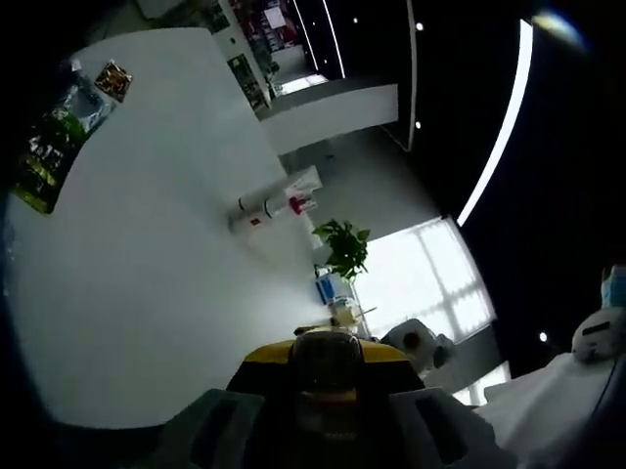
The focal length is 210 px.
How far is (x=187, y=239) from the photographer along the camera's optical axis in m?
0.222

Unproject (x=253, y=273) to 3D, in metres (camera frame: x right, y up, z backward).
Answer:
(-0.135, -0.052, -0.390)

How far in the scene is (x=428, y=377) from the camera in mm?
1980

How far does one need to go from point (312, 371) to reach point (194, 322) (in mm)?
177

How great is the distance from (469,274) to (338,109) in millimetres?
2931

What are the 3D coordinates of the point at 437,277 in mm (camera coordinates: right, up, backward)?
(1559, -425, -2458)

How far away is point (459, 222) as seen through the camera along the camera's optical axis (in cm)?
232.1

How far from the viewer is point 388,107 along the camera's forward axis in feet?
7.977

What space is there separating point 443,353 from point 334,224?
45.35 inches

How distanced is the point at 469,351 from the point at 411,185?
265.3 cm

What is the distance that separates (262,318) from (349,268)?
968 mm

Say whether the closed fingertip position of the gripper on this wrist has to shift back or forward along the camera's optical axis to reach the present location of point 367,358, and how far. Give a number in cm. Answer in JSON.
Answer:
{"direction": "back", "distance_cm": 3.8}

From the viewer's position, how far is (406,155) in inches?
125.26

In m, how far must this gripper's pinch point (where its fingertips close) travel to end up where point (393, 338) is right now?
0.160

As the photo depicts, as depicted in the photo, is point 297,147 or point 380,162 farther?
point 380,162

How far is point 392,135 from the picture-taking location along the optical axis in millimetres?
3269

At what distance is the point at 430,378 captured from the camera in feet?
6.461

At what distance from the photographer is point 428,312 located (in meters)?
2.329

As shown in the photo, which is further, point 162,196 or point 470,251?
point 470,251

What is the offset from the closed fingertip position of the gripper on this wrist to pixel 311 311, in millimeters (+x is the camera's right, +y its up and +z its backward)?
(-37, -185, -602)

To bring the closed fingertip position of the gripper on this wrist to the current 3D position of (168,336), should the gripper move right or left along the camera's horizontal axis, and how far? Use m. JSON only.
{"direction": "left", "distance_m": 0.143}

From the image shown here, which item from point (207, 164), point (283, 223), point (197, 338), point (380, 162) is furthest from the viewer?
point (380, 162)

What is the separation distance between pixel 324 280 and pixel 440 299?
2.098 metres

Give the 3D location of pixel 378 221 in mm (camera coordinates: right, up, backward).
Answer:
(797, 360, -2865)

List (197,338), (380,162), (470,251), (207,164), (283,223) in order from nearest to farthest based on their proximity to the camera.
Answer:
(197,338)
(207,164)
(283,223)
(470,251)
(380,162)

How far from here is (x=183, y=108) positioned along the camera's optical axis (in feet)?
0.819

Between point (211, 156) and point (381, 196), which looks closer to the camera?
point (211, 156)
